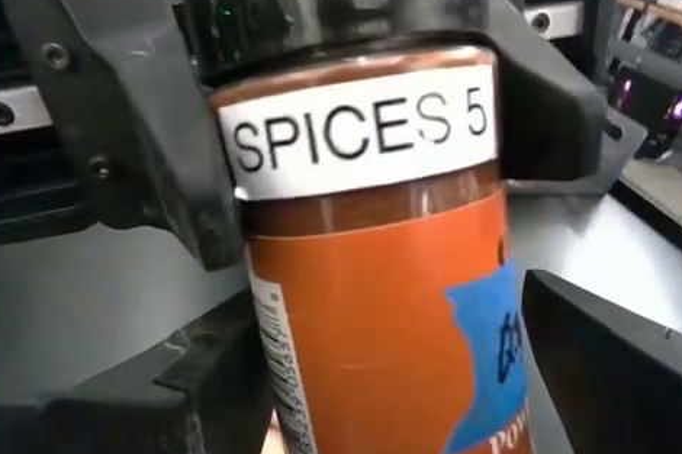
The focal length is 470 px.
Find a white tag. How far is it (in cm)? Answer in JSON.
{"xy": [399, 128], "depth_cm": 6.0}
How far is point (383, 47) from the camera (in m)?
0.061
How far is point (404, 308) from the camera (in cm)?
6.5
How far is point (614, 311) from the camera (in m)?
0.083
